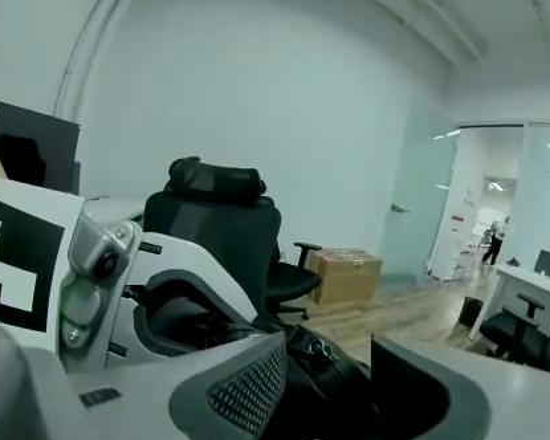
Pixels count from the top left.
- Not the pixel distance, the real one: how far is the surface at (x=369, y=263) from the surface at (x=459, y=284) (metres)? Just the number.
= 2.63
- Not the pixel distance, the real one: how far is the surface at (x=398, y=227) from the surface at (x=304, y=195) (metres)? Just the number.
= 1.42
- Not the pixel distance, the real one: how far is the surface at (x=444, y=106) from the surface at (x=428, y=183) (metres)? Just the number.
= 1.45
